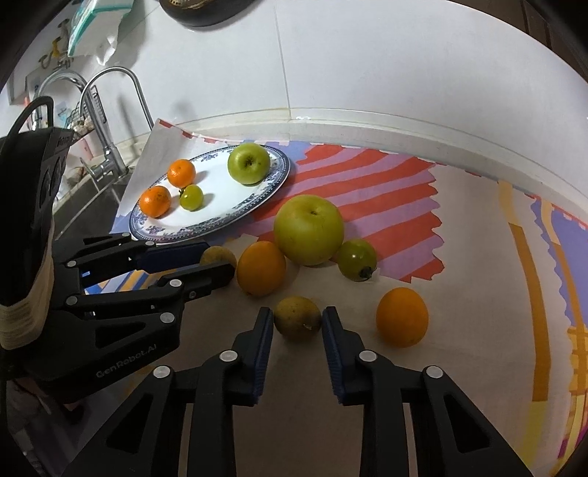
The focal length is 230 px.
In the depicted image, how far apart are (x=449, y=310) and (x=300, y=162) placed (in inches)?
9.61

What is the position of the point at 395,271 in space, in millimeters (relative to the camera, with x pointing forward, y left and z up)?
(157, -73, -14)

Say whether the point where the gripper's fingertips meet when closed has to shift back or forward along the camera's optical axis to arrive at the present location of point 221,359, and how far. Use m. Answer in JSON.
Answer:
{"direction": "back", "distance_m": 0.056}

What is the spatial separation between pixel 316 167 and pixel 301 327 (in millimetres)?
212

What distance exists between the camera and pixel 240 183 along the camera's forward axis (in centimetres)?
26.0

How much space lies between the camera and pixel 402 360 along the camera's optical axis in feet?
0.374

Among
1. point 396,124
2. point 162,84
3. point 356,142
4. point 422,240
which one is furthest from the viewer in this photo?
point 162,84

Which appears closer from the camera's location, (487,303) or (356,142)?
(487,303)

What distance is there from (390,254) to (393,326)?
75 millimetres

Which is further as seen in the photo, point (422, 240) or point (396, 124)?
point (396, 124)

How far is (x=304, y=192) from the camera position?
234 mm

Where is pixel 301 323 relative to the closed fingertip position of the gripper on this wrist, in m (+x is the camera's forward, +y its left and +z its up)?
(-0.014, -0.001, -0.001)

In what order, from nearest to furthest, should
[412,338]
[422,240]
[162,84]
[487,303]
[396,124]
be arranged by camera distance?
[412,338], [487,303], [422,240], [396,124], [162,84]

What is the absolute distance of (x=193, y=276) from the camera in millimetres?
126

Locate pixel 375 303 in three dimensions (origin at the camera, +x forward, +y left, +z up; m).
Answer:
(0.142, -0.052, -0.034)

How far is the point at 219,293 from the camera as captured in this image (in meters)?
0.161

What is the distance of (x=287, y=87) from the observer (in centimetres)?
26.2

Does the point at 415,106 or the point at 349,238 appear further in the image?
the point at 415,106

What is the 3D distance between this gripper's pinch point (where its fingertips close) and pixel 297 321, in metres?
0.014

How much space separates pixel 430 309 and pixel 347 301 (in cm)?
5.9

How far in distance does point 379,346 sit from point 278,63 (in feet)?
1.151

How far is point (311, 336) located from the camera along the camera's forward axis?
12.3 cm

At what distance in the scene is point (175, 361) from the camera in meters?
0.126

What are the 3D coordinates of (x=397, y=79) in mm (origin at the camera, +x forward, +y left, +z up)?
(197, -122, 213)

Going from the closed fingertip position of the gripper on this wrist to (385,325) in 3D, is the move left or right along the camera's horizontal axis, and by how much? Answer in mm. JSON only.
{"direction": "right", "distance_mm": 46}

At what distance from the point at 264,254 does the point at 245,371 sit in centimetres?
8.4

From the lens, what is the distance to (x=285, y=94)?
27.4 centimetres
